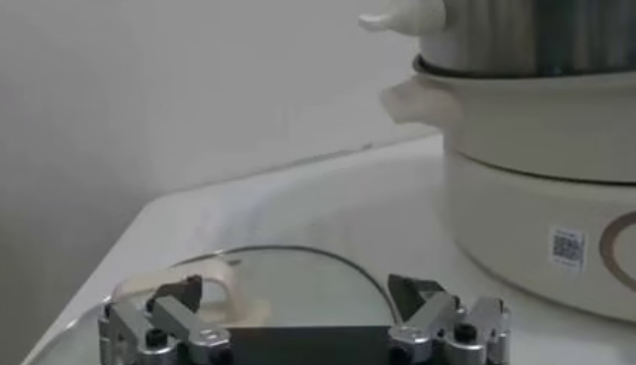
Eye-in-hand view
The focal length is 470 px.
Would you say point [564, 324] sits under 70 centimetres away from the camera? Yes
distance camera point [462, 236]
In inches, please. About 13.8 inches
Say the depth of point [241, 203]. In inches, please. About 23.2 inches
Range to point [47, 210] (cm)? About 68.8 centimetres
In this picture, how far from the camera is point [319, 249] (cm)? About 42.7 centimetres
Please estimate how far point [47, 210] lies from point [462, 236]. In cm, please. About 62.5 centimetres
